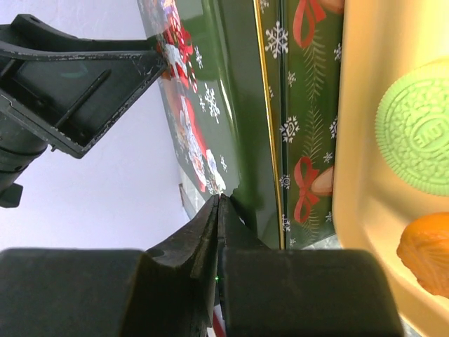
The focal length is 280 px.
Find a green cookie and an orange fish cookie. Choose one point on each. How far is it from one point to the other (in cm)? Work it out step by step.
Green cookie: pixel (412, 119), depth ≈ 9.7 cm
Orange fish cookie: pixel (423, 249), depth ≈ 9.6 cm
Gap across the image ≈ 4.6 cm
Depth gap = 9.7 − 9.6 = 0.1 cm
Straight-line distance = √(gap across the image² + depth gap²) = √(4.6² + 0.1²) = 4.6 cm
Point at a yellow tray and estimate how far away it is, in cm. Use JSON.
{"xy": [391, 36], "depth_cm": 10.0}
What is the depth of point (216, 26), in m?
0.094
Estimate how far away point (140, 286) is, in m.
0.035
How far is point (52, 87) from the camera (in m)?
0.176
